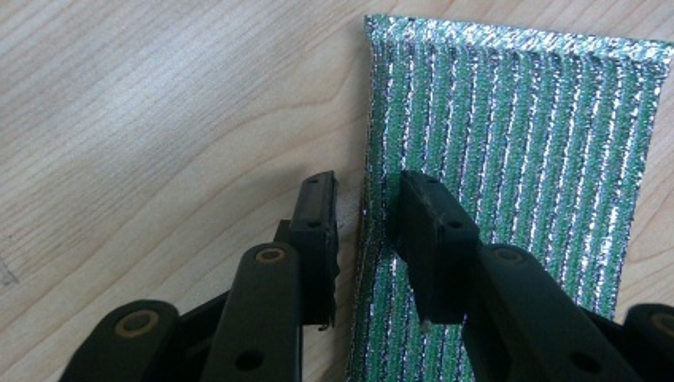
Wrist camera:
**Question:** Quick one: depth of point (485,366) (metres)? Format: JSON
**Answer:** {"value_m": 0.067}

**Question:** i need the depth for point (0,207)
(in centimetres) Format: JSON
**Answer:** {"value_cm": 11.0}

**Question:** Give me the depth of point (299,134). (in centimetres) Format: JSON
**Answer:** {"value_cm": 11.5}

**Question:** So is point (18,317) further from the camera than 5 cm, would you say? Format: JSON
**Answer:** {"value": true}

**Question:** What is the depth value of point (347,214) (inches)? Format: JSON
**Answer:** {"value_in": 4.1}

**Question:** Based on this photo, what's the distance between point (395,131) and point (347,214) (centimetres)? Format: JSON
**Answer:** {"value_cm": 2.8}

